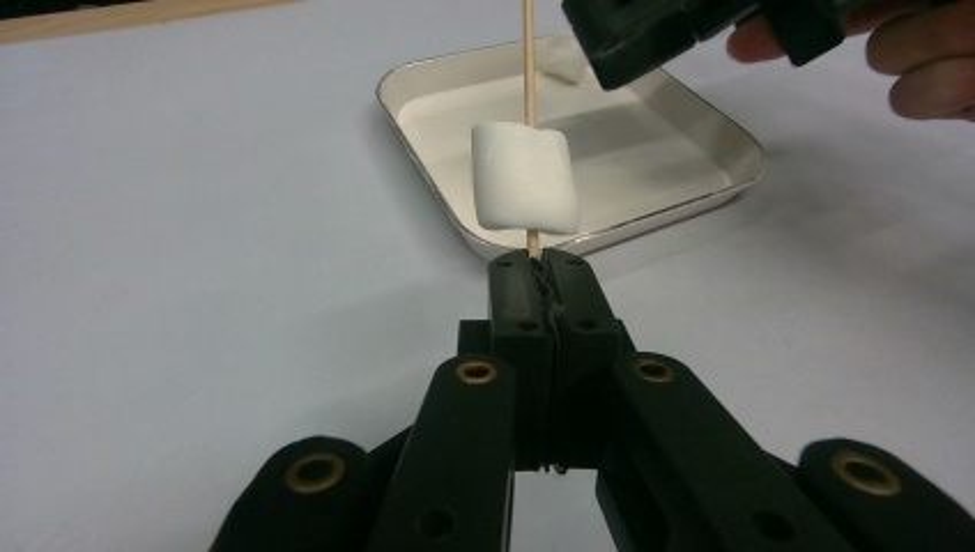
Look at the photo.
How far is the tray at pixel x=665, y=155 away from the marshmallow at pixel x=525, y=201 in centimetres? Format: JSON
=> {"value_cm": 15.1}
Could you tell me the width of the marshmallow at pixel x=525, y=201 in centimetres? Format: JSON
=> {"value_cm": 2.6}
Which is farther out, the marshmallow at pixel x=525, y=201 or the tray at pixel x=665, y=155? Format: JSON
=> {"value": "tray"}
